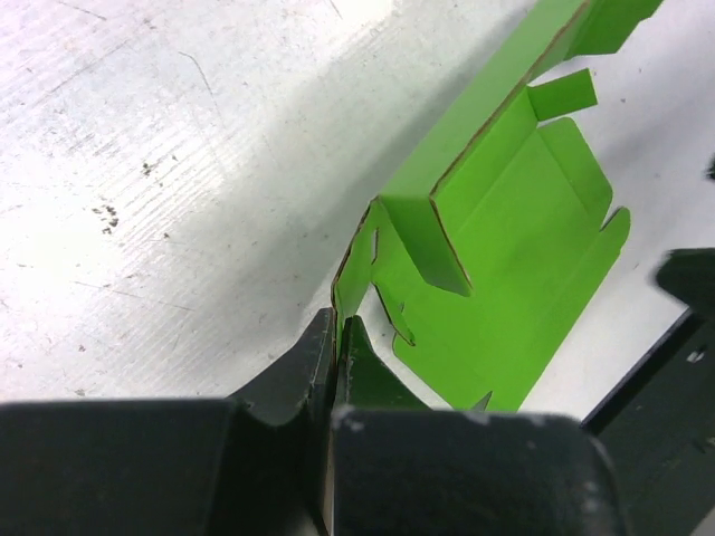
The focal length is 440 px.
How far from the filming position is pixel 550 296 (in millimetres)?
250

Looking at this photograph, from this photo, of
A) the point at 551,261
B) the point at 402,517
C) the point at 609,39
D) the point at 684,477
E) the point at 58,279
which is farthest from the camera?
the point at 684,477

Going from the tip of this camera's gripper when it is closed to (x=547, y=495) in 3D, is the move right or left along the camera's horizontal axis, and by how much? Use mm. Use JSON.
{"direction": "right", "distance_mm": 18}

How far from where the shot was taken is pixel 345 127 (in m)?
0.206

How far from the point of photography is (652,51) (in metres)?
0.257

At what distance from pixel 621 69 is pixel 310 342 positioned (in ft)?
0.840

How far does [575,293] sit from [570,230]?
0.038m

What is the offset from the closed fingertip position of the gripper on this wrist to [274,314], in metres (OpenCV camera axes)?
(-0.033, 0.002, 0.058)

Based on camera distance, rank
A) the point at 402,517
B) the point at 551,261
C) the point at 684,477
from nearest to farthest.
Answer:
the point at 402,517 → the point at 551,261 → the point at 684,477

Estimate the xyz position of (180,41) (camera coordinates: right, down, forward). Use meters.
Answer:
(-0.072, -0.096, 0.180)

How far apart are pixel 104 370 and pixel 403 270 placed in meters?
0.139

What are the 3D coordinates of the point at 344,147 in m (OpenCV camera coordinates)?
(-0.005, -0.059, 0.207)

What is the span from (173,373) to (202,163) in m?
0.094

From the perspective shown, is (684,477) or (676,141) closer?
(676,141)

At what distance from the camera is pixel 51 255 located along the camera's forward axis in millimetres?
176

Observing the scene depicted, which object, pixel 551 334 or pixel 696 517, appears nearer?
pixel 551 334

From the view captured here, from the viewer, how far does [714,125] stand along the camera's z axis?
0.918 feet

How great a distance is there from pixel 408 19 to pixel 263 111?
8.4cm

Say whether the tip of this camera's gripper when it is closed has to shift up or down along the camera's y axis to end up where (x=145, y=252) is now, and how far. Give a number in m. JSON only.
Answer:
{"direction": "up", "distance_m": 0.026}

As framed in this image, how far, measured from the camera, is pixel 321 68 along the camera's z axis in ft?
0.654

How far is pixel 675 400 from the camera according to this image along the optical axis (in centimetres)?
30.3

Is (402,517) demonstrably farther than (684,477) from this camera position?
No

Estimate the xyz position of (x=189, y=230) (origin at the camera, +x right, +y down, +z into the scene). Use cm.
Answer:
(-7.2, -1.8, 19.1)

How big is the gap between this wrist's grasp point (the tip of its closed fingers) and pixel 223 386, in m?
0.087

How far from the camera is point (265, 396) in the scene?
0.255 feet

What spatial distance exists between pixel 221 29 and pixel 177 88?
1.25 inches

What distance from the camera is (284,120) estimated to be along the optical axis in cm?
19.7
